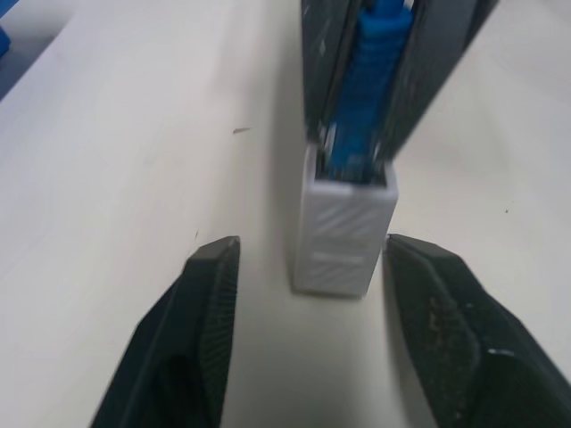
| the surface at x=351, y=373 camera depth | 88 millimeters |
| the white coupler seen at x=343, y=234 distance to camera | 82 millimeters |
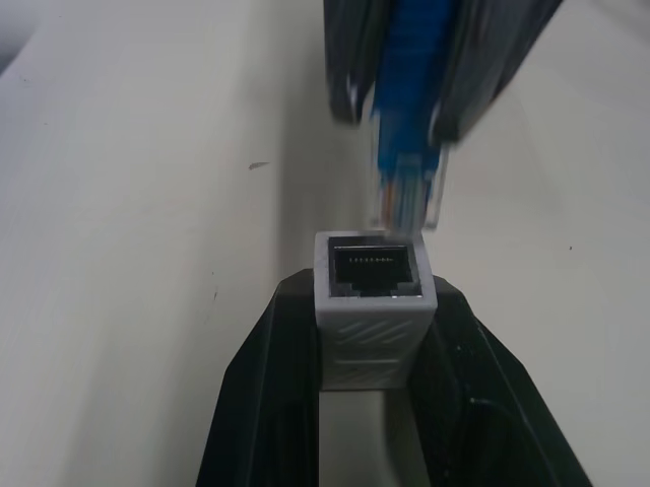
| the white coupler seen at x=374, y=304 camera depth | 67 millimeters |
| the surface at x=35, y=378 distance to camera | 96 millimeters |
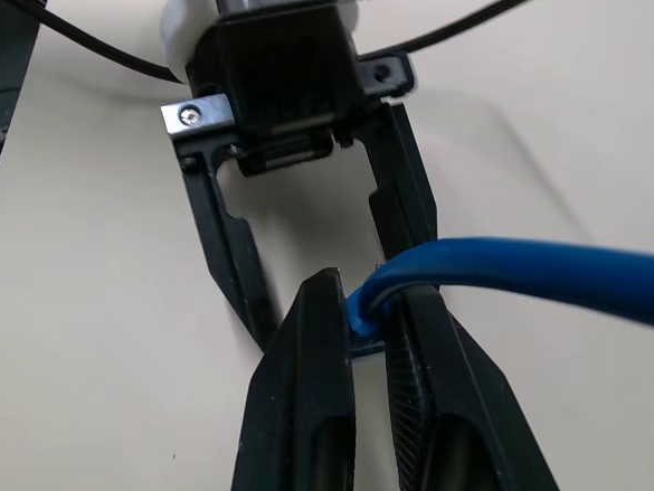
| the surface at x=144, y=343 camera depth | 147 millimeters |
| the surface at x=94, y=299 distance to camera | 154 millimeters |
